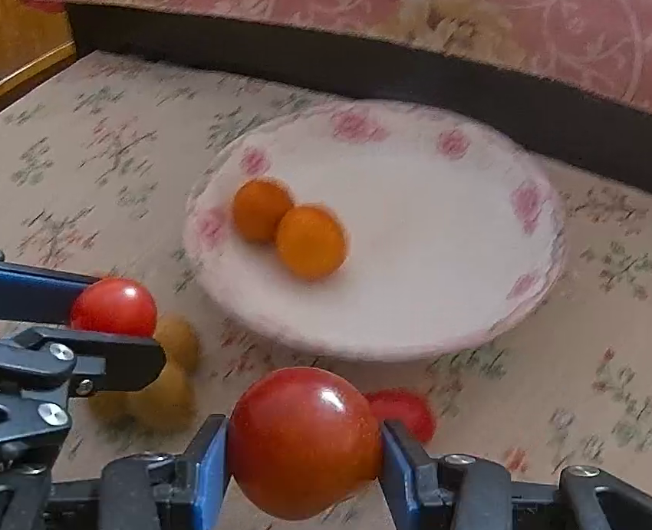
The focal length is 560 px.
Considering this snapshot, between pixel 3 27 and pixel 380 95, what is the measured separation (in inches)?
26.58

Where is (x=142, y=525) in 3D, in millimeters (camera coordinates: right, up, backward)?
(-25, -36, -71)

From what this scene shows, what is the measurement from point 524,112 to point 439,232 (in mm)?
115

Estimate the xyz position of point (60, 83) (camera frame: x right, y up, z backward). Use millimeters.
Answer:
(-226, 160, -440)

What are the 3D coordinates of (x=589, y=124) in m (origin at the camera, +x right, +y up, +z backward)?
(0.161, 0.087, -0.318)

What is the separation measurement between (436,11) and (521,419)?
248 millimetres

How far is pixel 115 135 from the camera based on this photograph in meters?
0.378

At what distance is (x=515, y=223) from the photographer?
0.922 feet

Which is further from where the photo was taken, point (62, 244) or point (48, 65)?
point (48, 65)

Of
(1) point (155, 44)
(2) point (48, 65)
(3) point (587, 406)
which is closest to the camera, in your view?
(3) point (587, 406)

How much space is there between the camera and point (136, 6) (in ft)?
1.410

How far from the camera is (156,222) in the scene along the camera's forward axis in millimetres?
314

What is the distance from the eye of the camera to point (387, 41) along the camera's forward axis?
357mm

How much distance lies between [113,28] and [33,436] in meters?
0.453

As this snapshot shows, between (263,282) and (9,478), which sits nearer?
(9,478)

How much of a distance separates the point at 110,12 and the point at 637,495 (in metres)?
0.512

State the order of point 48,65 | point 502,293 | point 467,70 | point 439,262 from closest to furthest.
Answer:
1. point 502,293
2. point 439,262
3. point 467,70
4. point 48,65

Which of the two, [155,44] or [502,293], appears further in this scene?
[155,44]

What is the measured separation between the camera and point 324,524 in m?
0.195

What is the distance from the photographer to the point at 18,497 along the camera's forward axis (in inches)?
2.86

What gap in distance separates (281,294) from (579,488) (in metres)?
0.192

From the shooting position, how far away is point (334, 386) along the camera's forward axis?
0.132 m

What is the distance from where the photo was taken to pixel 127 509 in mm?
75
